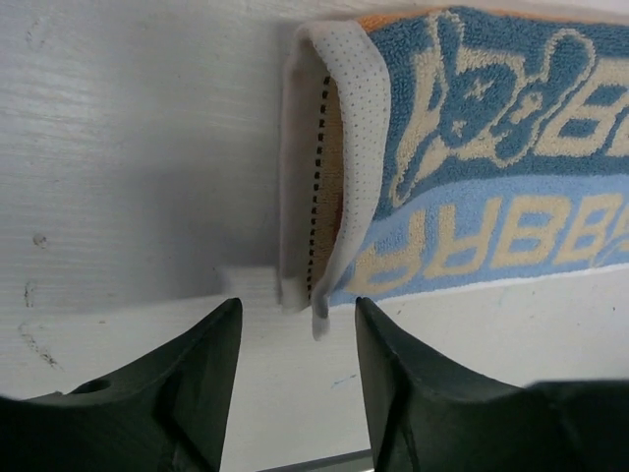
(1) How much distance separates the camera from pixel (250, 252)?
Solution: 15.0 centimetres.
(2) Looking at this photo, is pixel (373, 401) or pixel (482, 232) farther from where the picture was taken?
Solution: Pixel (482, 232).
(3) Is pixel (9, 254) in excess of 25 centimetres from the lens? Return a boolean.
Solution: False
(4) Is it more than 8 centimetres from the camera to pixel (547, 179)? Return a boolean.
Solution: True
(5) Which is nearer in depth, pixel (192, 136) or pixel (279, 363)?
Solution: Pixel (192, 136).
